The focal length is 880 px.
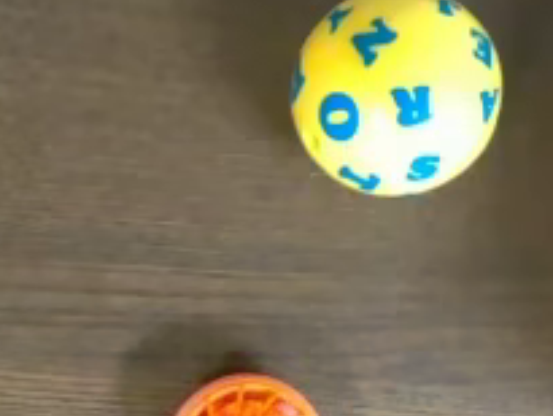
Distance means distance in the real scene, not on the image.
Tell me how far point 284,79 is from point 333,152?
0.179ft

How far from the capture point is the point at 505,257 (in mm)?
326

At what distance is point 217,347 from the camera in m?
0.299

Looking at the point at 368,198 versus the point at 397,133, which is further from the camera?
the point at 368,198

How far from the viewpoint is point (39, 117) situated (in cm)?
29.8

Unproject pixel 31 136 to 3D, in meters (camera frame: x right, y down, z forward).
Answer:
(-0.084, -0.024, 0.297)

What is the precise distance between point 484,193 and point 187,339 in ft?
0.398

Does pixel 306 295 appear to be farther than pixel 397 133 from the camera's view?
Yes

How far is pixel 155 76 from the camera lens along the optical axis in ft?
1.013

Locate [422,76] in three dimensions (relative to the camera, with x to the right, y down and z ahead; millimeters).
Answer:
(42, -37, 259)

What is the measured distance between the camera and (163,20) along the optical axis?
0.312 metres

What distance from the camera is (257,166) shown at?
0.312 m

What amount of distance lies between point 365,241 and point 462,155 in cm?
5.8

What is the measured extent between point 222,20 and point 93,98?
54 mm

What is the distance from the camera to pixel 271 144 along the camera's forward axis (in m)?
0.314

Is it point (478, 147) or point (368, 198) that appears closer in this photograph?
point (478, 147)

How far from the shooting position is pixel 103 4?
1.013 feet

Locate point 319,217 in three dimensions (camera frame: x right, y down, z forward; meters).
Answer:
(0.015, 0.004, 0.314)

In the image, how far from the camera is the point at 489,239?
0.326 m

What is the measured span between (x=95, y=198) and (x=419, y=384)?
0.132 meters

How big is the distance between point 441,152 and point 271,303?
81mm
